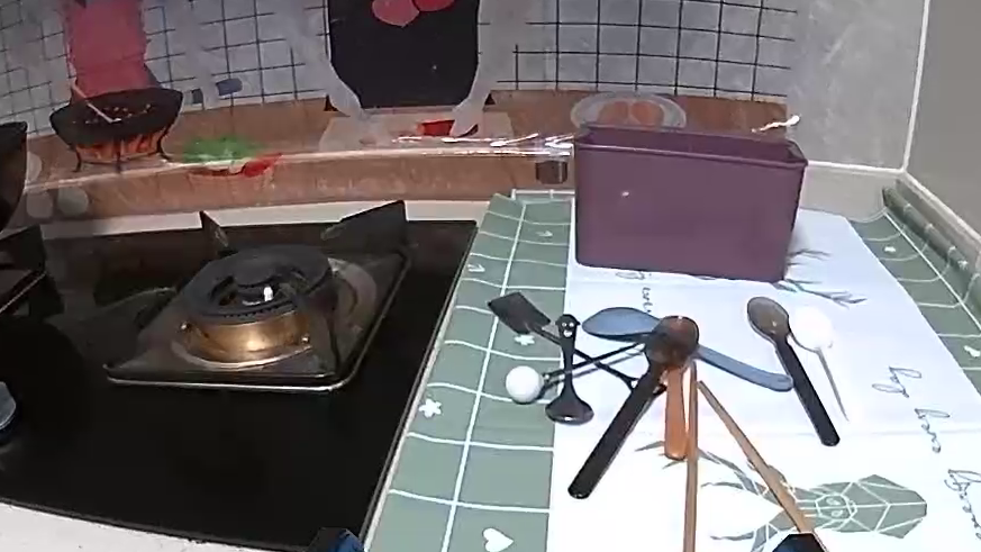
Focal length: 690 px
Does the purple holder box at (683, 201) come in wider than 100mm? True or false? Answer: True.
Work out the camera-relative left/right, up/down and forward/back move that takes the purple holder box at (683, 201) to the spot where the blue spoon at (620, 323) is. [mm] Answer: 56mm to the left, 100mm down, 56mm back.
